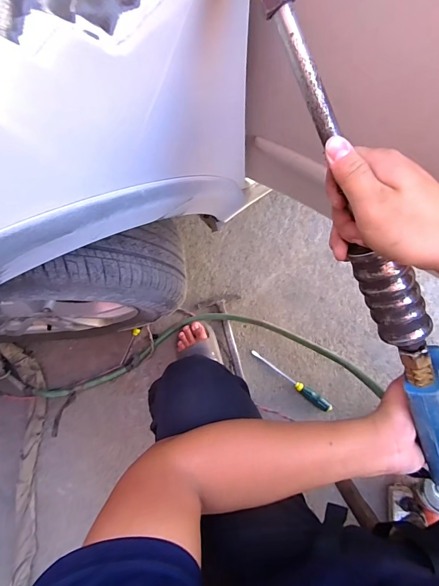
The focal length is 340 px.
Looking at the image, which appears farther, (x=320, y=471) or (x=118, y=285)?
(x=118, y=285)

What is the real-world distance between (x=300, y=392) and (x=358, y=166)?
0.76m

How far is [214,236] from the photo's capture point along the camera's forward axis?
0.99 meters

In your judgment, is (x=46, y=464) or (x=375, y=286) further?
(x=46, y=464)

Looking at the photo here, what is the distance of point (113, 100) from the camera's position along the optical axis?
280 millimetres

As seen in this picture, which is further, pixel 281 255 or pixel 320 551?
pixel 281 255

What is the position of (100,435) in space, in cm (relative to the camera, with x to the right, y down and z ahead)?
(-31.9, 38.1, 90.7)

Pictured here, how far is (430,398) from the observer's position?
33.9 centimetres

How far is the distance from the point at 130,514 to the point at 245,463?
123mm

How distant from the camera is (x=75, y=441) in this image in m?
0.91

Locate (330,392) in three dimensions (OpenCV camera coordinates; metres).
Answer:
(0.299, 0.267, 0.912)

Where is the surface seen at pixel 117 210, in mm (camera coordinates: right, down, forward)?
(-108, -87, 361)

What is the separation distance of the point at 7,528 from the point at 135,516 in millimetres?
870

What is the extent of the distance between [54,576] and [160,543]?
0.07 meters

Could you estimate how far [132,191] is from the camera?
0.36 m

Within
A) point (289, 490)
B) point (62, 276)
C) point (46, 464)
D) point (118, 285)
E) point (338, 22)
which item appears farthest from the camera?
point (46, 464)

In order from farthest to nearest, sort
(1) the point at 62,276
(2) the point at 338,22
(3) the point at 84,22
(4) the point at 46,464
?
(4) the point at 46,464
(1) the point at 62,276
(2) the point at 338,22
(3) the point at 84,22

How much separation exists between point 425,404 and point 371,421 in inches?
2.53

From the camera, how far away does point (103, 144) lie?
1.046 feet

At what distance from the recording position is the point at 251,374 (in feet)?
3.03

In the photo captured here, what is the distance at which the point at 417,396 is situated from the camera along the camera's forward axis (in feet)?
1.12

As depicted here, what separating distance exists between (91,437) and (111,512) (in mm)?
698

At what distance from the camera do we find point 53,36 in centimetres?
22.0
